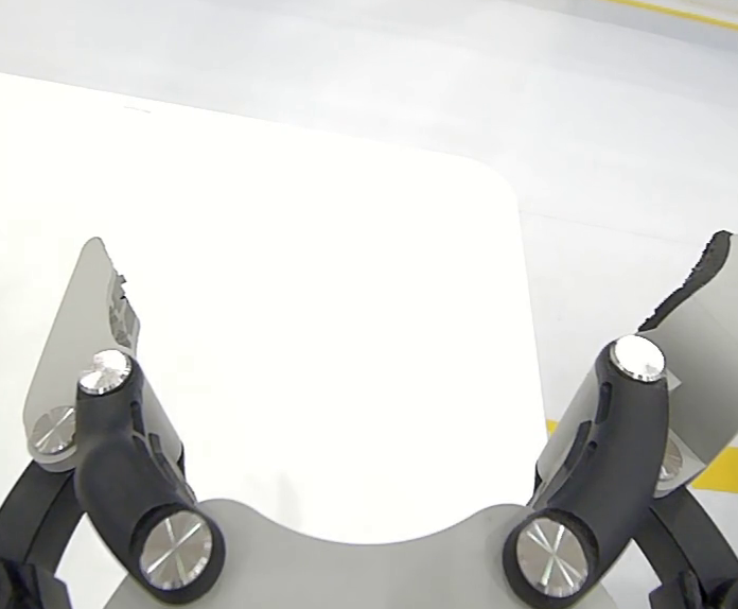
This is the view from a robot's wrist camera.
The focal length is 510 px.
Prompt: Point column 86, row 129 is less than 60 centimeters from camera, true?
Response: yes

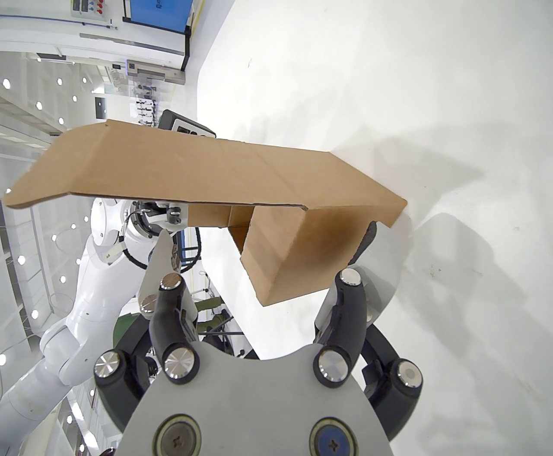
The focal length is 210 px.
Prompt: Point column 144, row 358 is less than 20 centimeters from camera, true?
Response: yes

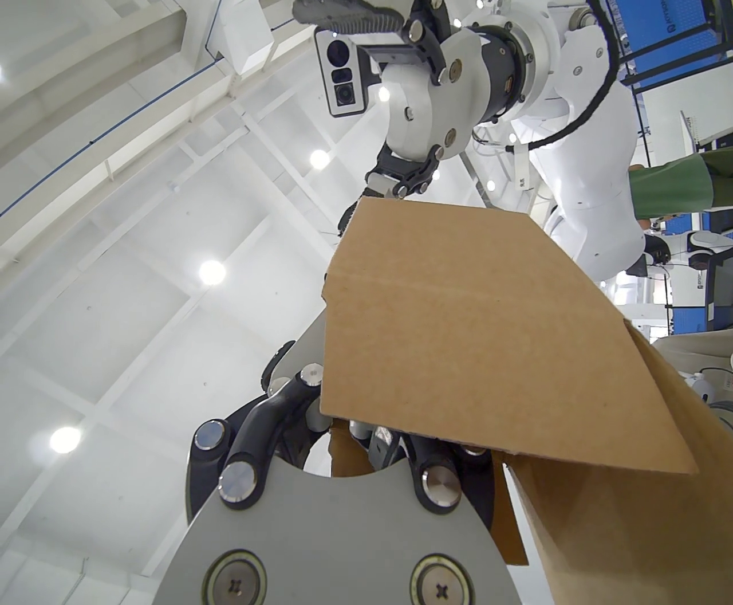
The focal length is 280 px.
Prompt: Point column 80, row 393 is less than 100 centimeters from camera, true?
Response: no

